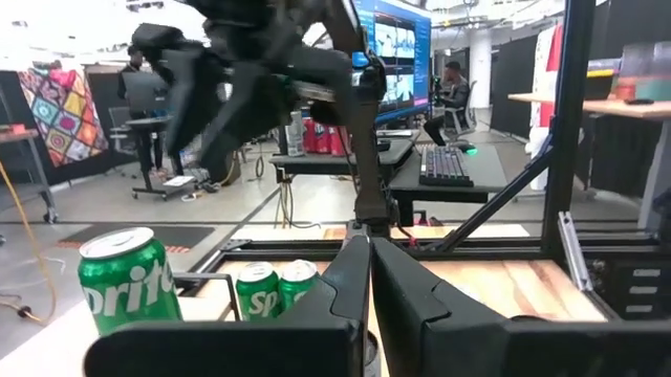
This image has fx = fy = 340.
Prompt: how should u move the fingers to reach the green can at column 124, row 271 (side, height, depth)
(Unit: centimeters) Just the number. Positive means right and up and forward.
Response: -18.8, -10.2, +14.2

